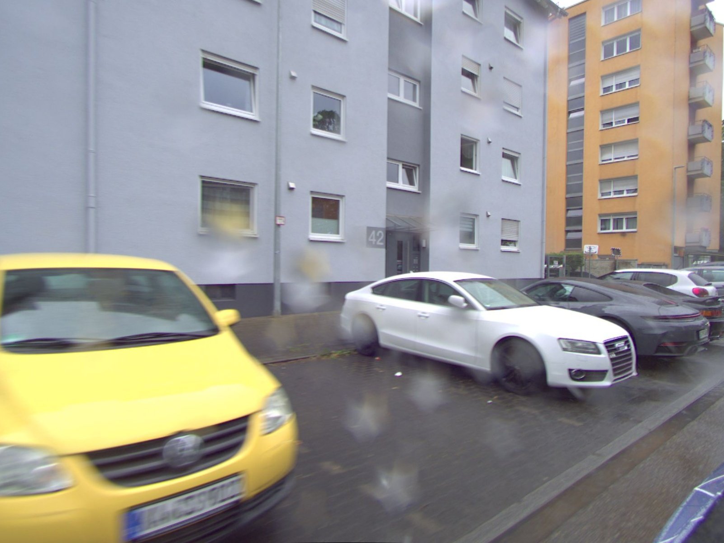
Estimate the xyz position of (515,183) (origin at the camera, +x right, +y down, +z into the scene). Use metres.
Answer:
(6.29, -3.46, 18.63)

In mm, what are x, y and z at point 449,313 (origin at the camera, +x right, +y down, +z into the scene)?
(1206, 566, 6270)

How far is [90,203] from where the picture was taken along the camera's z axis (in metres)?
8.39

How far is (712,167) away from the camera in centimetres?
3635

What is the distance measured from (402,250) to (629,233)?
29.0 metres

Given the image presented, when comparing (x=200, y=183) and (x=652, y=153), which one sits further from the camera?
(x=652, y=153)

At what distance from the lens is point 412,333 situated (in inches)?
266

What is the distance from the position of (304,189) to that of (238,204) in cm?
187

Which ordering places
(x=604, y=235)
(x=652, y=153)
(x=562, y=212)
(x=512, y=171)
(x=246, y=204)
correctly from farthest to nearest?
1. (x=562, y=212)
2. (x=604, y=235)
3. (x=652, y=153)
4. (x=512, y=171)
5. (x=246, y=204)

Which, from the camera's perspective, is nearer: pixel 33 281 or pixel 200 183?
pixel 33 281

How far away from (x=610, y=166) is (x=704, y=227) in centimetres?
1024

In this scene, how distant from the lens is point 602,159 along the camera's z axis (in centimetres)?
3764

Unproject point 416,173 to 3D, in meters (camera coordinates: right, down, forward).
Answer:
(1.83, -3.23, 15.35)

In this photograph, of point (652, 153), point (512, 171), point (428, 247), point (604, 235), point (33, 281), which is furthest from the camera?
point (604, 235)

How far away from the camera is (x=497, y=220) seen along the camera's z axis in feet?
58.5

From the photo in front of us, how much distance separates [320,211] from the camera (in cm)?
1502

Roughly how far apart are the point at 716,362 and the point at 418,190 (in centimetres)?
953

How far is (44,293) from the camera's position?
347cm

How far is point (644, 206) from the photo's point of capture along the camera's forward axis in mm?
35321

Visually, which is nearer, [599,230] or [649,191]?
[649,191]

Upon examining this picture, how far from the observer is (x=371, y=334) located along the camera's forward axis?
7.47 metres

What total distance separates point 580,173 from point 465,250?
2805 cm

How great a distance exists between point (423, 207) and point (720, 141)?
40540mm
